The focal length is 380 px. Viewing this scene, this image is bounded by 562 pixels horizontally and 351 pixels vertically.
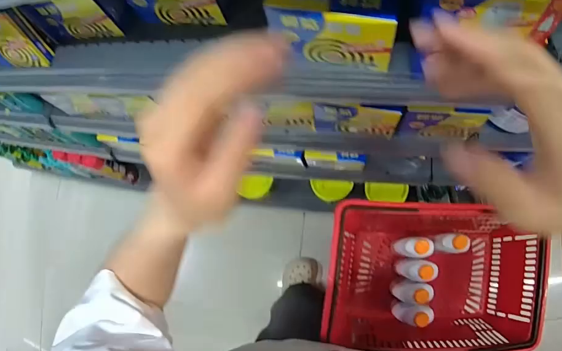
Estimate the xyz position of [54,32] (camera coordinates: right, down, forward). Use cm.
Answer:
(-36.1, -21.2, 48.7)

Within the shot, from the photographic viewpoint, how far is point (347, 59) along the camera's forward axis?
0.404m

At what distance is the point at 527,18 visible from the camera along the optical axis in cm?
26.2

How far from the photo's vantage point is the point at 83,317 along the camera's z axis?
292mm

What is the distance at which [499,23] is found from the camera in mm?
272

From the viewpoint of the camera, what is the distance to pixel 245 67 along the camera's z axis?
18.0cm

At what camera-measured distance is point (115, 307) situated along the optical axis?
294mm

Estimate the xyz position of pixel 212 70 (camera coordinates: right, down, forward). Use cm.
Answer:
(-3.4, -5.2, 18.1)

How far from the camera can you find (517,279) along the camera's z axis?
0.702 metres

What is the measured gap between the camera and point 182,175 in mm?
196

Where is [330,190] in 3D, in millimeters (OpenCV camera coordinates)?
(153, 48, 1181)

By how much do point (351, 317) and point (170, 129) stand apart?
28.12 inches

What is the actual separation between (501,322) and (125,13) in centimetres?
96.6

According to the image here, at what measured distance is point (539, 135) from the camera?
127 mm
